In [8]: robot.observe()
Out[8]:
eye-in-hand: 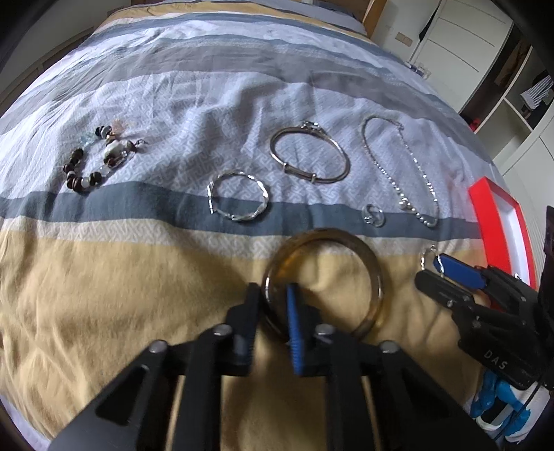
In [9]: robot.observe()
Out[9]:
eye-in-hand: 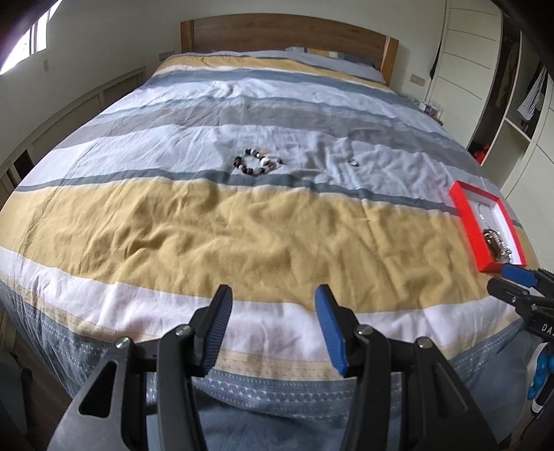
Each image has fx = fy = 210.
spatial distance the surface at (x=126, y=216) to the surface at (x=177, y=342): 243 mm
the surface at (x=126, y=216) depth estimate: 235 mm
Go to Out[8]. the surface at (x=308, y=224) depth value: 134 mm
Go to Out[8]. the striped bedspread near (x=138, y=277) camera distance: 93 mm
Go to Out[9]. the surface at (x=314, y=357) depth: 163 mm
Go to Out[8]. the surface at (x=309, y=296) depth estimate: 114 mm
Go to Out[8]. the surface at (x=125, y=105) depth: 145 mm
